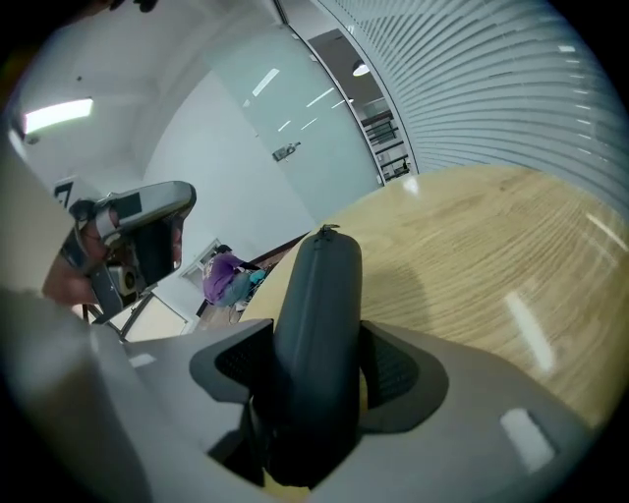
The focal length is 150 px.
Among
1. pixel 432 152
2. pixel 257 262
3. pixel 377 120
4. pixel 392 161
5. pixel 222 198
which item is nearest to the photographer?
pixel 432 152

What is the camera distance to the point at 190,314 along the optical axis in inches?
77.89

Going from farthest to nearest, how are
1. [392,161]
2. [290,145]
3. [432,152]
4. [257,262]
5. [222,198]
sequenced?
[257,262], [222,198], [392,161], [290,145], [432,152]

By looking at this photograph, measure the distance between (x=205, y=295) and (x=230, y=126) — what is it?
1.81m

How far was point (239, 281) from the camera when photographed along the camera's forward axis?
140.6 centimetres

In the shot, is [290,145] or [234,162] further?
[234,162]

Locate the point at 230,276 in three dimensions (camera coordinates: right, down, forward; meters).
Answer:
(-0.856, 0.269, 1.358)

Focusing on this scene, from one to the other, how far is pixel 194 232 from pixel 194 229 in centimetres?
5.9

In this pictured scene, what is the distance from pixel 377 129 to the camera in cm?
131.5

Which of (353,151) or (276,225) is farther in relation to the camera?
(276,225)

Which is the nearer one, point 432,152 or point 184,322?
point 432,152

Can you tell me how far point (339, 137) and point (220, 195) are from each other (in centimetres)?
158.4

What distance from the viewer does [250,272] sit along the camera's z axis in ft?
5.08

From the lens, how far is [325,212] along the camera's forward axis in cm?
132.5

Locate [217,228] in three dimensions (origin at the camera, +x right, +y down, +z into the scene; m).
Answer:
(-1.469, -0.320, 1.977)

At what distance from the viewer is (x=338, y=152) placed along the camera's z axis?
1.17 metres

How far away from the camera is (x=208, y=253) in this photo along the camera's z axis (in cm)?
195.3

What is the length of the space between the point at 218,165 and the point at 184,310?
2338 mm

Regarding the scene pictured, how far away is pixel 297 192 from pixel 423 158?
2.935 ft

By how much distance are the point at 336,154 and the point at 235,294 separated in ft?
5.37

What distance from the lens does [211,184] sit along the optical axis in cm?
159.6

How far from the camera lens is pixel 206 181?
157.4cm

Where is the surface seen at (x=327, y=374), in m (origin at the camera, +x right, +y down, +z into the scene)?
(0.006, 0.067, 0.065)
